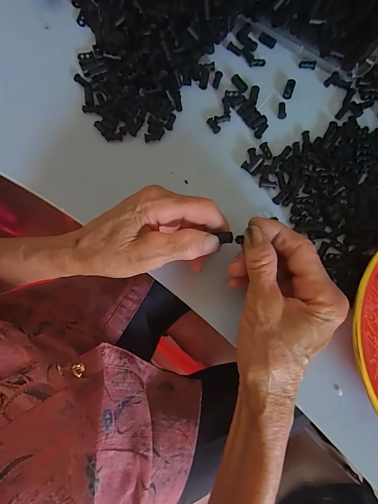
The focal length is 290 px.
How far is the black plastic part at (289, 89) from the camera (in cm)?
29.7
